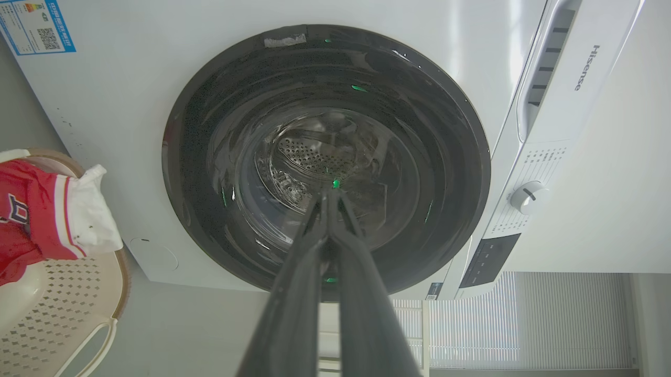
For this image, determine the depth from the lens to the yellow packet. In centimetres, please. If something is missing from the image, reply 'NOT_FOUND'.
NOT_FOUND
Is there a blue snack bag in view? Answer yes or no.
No
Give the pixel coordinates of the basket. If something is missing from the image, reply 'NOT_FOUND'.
x=63, y=314
